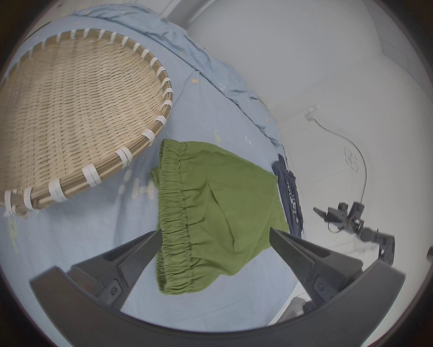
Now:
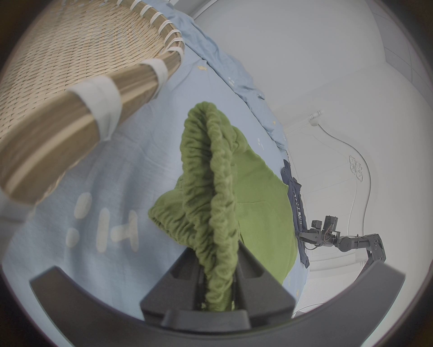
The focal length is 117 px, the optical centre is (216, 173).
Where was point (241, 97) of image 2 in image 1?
[232, 100]
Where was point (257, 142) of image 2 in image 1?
[245, 139]
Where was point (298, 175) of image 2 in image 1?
[294, 168]
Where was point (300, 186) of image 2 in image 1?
[294, 178]
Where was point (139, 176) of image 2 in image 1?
[154, 163]
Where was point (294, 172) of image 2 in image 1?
[290, 165]
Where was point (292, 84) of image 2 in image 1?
[288, 81]
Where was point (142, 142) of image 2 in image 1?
[154, 144]
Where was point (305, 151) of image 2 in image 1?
[301, 145]
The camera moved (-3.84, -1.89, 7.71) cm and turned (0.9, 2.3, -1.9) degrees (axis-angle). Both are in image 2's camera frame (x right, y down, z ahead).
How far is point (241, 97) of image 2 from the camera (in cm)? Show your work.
Match in image 1: (232, 100)
Lens distortion: too large to triangulate
Depth ≈ 44.1 cm
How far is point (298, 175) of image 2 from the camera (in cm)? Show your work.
Match in image 1: (294, 168)
Lens distortion: too large to triangulate
Depth ≈ 92.0 cm
